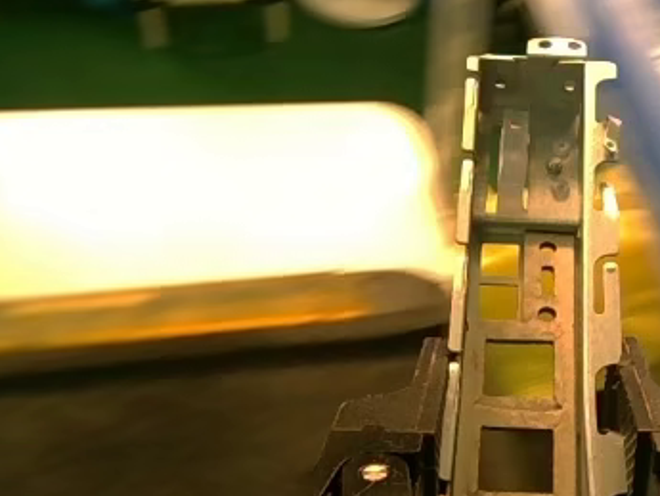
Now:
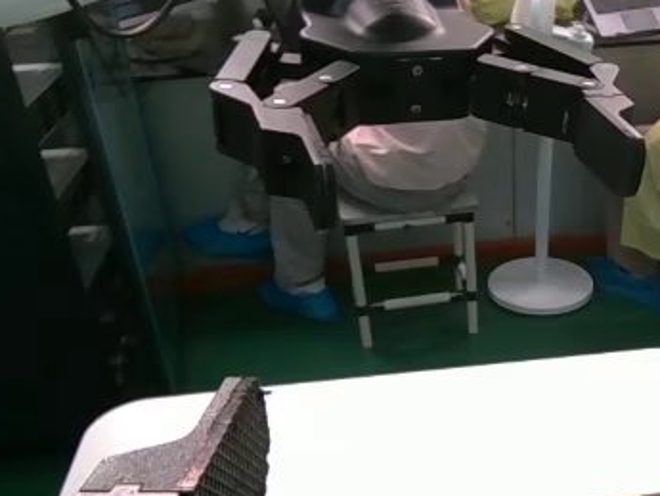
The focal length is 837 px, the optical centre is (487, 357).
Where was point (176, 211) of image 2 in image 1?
out of view
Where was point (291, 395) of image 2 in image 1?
out of view
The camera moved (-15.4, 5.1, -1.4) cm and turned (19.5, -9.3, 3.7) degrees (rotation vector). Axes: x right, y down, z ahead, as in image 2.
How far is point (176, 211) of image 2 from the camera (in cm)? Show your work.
Same point in image 1: out of view, so can't triangulate
Estimated depth ≈ 238.8 cm
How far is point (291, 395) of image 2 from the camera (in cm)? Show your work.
Same point in image 1: out of view, so can't triangulate
Estimated depth ≈ 75.0 cm
